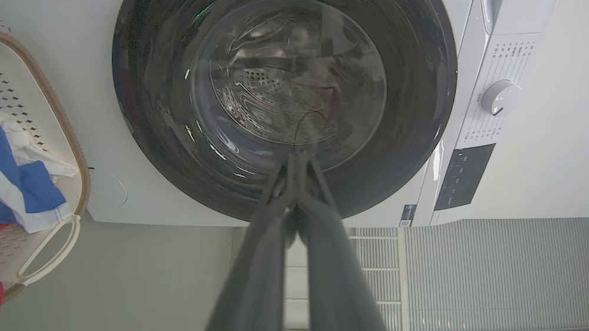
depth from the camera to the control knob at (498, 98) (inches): 16.7
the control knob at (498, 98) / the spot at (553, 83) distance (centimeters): 12.3
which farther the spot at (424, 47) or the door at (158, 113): door at (158, 113)
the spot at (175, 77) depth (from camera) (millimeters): 424
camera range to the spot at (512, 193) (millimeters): 607
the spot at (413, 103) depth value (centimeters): 42.0
